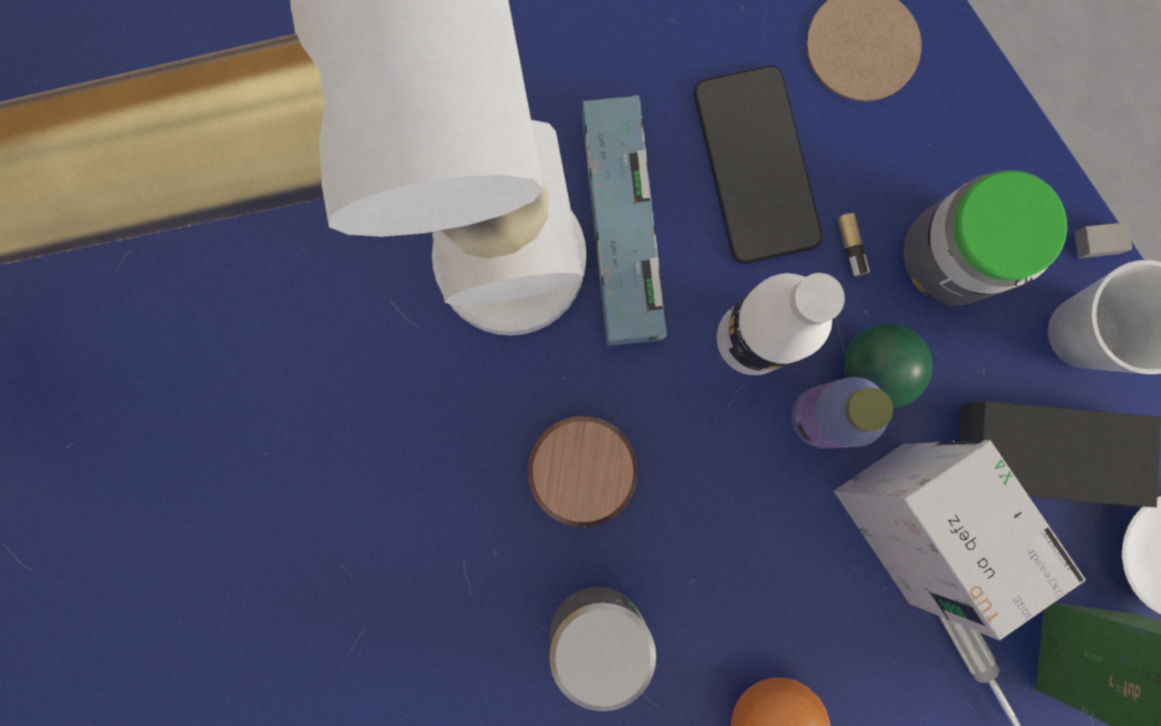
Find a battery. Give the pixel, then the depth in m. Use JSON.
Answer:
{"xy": [853, 245], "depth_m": 0.919}

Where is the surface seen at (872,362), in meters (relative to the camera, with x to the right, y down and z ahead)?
(0.220, 0.000, 0.865)

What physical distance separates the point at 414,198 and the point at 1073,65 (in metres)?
1.100

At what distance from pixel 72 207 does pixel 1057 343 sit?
73.6cm

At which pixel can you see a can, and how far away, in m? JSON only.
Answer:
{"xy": [582, 471], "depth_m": 0.878}

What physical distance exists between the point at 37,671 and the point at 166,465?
0.609 feet

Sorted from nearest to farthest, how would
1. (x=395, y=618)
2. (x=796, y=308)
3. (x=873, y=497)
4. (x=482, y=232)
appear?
(x=482, y=232) < (x=796, y=308) < (x=873, y=497) < (x=395, y=618)

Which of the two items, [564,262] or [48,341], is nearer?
[564,262]

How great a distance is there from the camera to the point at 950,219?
827 millimetres

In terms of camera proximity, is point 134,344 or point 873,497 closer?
point 873,497

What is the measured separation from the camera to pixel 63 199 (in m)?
0.485

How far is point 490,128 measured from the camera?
45.2 cm

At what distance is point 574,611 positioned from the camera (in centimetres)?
80.0

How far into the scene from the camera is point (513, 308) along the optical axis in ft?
2.912

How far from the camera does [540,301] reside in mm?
888

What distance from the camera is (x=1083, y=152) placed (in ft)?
4.589

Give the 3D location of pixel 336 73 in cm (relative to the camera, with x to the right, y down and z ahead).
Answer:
(-9.6, -11.4, 45.1)

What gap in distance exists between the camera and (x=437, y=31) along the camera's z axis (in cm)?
44.8

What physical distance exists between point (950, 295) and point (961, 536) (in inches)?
9.26
